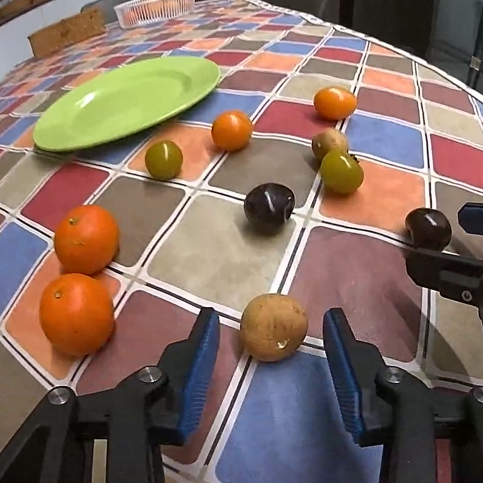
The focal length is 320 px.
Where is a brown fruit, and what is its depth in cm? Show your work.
Position in the image: (273, 323)
Opposite edges: (269, 361), (278, 293)
Apparent span = √((278 − 269)² + (361 − 293)²) = 69 px
Actual span ≈ 2.8 cm
Distance = focal length × actual span / apparent span = 320 × 2.8 / 69 = 13.0 cm
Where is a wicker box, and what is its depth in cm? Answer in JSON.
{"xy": [47, 41], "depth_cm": 65.1}
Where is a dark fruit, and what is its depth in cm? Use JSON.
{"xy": [429, 228], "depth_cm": 15.5}
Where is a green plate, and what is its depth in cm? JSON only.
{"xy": [130, 99], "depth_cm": 30.9}
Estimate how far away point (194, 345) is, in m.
0.094
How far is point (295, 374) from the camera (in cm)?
12.7
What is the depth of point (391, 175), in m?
0.212
